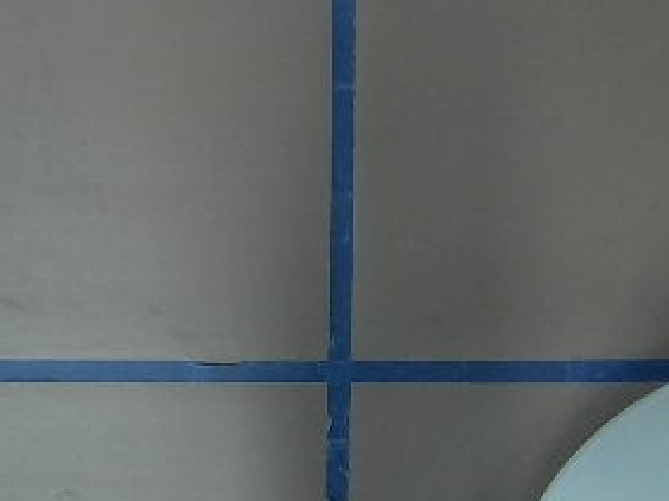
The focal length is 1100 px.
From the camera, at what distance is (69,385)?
1.525 ft

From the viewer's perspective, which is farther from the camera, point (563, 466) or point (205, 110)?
point (563, 466)

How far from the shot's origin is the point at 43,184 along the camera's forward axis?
452mm

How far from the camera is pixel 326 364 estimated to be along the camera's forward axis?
0.475m

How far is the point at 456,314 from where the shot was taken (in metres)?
0.477

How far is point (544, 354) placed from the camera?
0.484m

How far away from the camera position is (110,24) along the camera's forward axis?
446 mm

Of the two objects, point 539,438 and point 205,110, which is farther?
point 539,438

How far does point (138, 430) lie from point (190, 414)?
0.024 m

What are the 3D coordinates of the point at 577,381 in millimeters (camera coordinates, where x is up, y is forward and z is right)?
(-56, 487, 103)

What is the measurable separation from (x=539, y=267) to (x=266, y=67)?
0.143 metres

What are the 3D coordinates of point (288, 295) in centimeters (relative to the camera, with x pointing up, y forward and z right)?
(-1.9, 46.9, -2.0)

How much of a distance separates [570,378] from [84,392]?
0.209 m

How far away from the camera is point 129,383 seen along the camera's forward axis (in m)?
0.467

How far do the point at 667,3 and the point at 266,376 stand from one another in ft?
0.748

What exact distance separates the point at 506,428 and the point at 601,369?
0.156 ft

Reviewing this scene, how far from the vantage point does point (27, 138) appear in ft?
1.473

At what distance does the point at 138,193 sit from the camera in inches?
17.98

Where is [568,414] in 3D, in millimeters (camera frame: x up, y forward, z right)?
(-70, 488, 99)

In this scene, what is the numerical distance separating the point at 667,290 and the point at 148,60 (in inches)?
9.47
